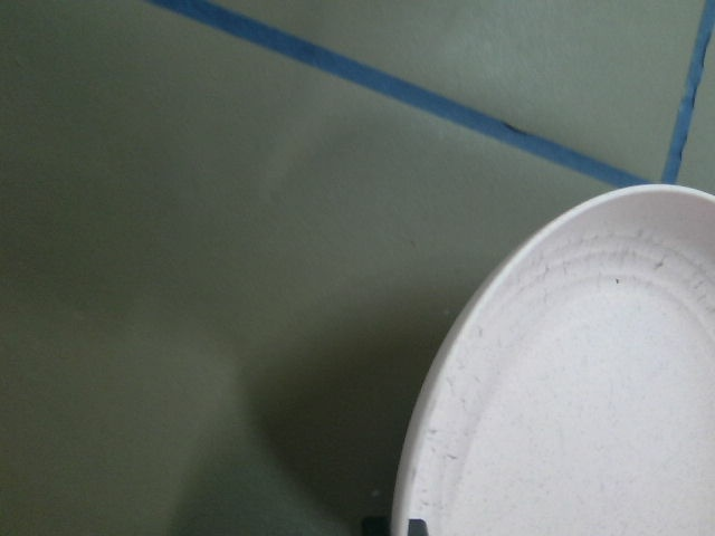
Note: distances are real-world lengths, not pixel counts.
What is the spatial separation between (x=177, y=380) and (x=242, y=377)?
0.027 meters

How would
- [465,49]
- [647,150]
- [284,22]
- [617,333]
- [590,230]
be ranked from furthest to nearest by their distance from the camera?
[647,150], [465,49], [284,22], [617,333], [590,230]

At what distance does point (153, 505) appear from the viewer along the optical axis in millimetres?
217

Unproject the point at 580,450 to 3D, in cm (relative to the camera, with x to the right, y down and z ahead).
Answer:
(8.5, 6.9, 19.8)

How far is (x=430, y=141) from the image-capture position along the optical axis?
0.250m

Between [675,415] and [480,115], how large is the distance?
16.2 cm

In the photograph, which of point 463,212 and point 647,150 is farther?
point 647,150

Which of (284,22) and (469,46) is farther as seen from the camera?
(469,46)

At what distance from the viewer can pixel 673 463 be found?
0.218 meters

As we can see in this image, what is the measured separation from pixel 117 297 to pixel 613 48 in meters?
0.277

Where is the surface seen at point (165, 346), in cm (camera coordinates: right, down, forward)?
(-8.0, 3.2, 21.8)

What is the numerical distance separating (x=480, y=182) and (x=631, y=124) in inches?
3.87

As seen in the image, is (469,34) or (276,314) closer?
(276,314)

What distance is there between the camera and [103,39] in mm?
211

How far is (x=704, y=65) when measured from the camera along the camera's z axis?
0.968 feet

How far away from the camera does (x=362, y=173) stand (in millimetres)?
241

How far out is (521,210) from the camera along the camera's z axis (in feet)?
0.867

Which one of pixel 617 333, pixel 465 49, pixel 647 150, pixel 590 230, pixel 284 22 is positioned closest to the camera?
pixel 590 230

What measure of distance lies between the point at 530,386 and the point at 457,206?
9.9 centimetres

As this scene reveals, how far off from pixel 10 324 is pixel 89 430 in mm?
52

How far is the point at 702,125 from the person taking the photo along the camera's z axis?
11.63 inches

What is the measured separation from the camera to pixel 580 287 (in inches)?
7.89

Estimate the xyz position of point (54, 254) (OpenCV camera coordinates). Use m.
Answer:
(-0.121, -0.007, 0.207)
